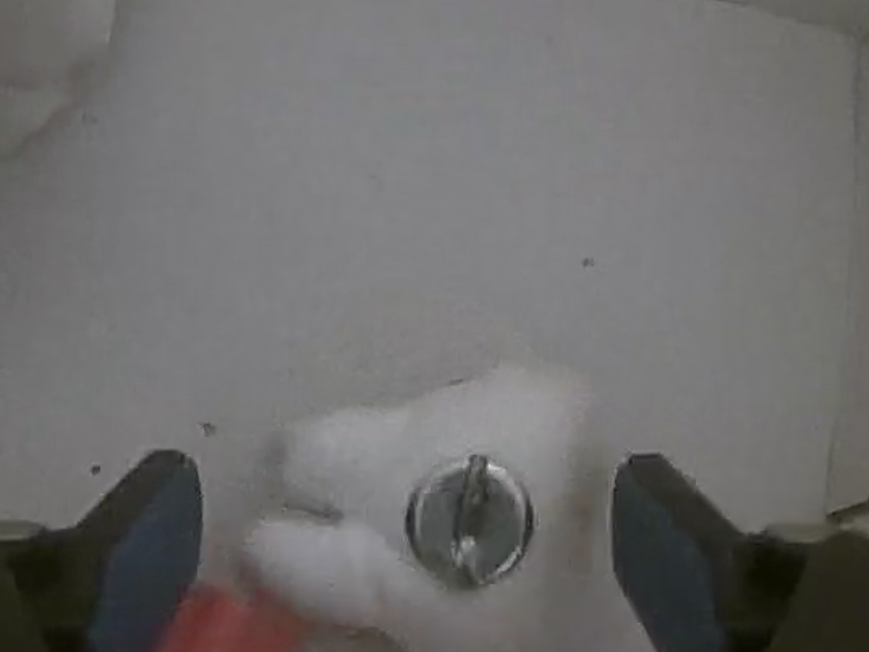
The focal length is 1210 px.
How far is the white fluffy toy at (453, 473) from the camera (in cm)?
18.6
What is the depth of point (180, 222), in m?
0.21
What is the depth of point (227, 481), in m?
0.20
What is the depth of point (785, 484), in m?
0.20
